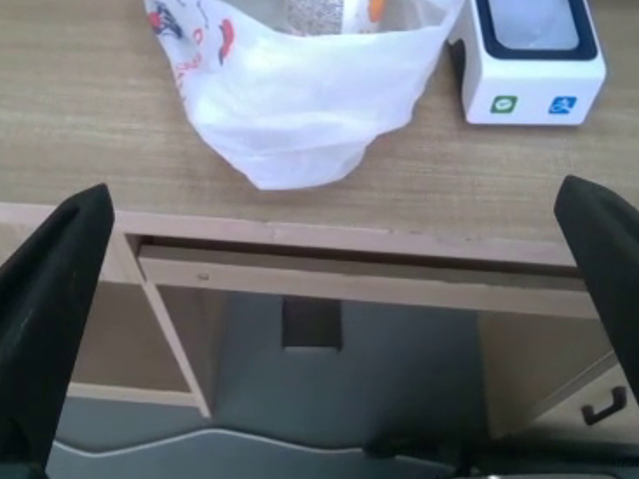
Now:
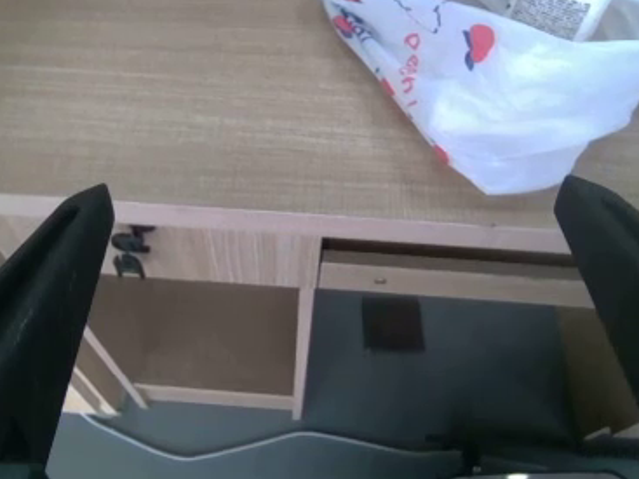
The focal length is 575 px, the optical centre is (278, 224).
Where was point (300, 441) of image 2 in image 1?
[211, 438]
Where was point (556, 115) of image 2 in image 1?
[305, 110]
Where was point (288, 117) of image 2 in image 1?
[89, 113]
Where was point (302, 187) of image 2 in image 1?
[84, 181]
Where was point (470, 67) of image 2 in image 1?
[221, 61]
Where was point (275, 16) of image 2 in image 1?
[104, 13]
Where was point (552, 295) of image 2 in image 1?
[376, 291]
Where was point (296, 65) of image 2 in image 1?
[112, 61]
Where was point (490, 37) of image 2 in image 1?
[231, 32]
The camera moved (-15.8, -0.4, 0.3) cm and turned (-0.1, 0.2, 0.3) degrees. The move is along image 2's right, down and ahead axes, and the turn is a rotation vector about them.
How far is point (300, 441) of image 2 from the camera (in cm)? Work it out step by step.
Match in image 1: (211, 438)
Lens distortion: small
Without the rotation = (211, 438) rotated by (0.1, -0.2, -0.3) degrees = (210, 437)
Disparity in x = 210 - 300 = -90 px
Pixels from centre = 210 - 278 = -68 px
Depth = (focal length * move right - pixels from centre * move ahead) / disparity = (575 * (-15.8) - (-68) * 0.3) / (-90) = (-9085 - (-20.4)) / (-90) = -9064.6 / (-90) = 100.7 cm
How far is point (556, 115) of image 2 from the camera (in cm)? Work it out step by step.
Match in image 1: (305, 110)
Lens distortion: small
Without the rotation = (305, 110) rotated by (0.1, -0.2, -0.3) degrees = (302, 109)
Disparity in x = 302 - 556 = -254 px
Pixels from centre = 302 - 278 = 24 px
Depth = (focal length * move right - pixels from centre * move ahead) / disparity = (575 * (-15.8) - 24 * 0.3) / (-254) = (-9085 - 7.2) / (-254) = -9092.2 / (-254) = 35.8 cm
